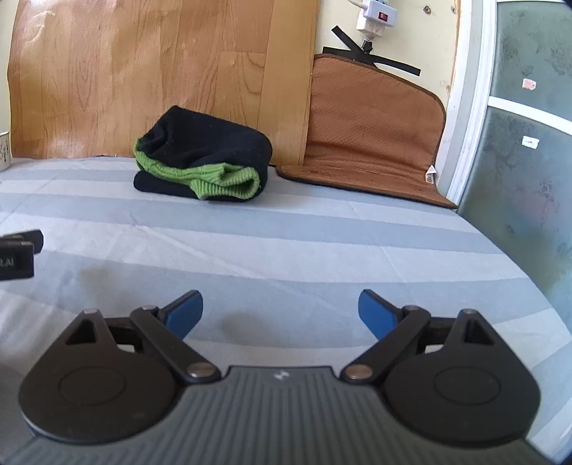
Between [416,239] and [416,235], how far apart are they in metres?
0.012

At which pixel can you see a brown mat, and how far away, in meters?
[372, 129], 0.494 meters

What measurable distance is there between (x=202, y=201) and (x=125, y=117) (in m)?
0.326

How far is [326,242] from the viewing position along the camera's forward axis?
0.850 feet

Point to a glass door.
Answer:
(529, 161)

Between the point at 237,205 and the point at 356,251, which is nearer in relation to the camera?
the point at 356,251

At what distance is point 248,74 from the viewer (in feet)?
1.414

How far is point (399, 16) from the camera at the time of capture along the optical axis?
38.7 centimetres

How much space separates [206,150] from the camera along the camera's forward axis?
1.065ft

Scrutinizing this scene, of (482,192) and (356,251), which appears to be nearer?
(356,251)

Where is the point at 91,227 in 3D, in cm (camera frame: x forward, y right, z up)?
(22.1, -19.1, 0.5)

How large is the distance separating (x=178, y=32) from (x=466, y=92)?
2.020 ft

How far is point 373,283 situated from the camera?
0.696ft

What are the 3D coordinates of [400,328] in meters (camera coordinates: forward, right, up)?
(0.075, 0.038, -0.031)

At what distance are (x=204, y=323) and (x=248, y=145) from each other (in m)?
0.237

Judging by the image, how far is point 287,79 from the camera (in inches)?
17.26

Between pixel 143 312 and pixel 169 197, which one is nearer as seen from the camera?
pixel 143 312

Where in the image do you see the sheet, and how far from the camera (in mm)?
[322,243], 256 mm

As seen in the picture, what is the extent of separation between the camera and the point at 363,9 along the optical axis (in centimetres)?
34.2

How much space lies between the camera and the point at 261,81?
0.439m
